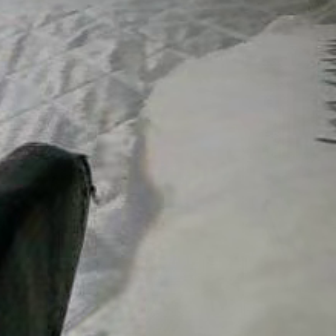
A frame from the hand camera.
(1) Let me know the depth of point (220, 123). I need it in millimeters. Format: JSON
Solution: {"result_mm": 488}
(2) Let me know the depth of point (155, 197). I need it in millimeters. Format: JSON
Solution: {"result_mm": 477}
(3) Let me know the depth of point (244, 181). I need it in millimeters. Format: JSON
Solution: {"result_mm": 418}
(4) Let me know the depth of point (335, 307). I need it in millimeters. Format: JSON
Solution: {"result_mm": 325}
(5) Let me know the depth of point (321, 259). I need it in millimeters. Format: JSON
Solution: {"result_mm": 347}
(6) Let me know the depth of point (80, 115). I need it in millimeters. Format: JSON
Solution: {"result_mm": 767}
